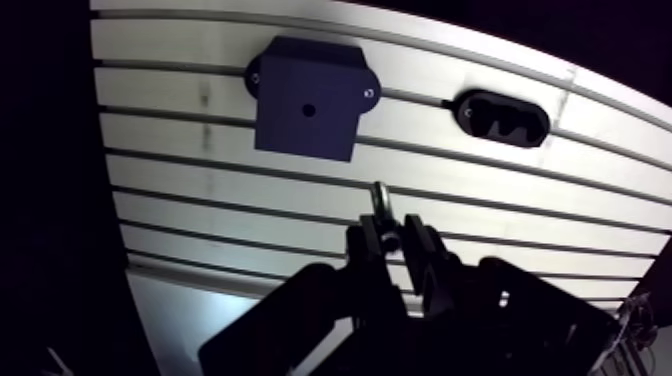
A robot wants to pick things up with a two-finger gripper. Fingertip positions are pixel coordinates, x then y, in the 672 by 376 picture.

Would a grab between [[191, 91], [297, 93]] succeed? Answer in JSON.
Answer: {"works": false, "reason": "finger_hits_object"}

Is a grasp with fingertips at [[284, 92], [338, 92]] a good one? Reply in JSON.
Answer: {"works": false, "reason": "too_narrow"}

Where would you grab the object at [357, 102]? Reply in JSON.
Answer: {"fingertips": [[255, 89], [368, 104]]}

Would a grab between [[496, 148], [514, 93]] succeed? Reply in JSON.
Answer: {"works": true}

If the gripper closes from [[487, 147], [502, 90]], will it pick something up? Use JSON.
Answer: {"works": true}

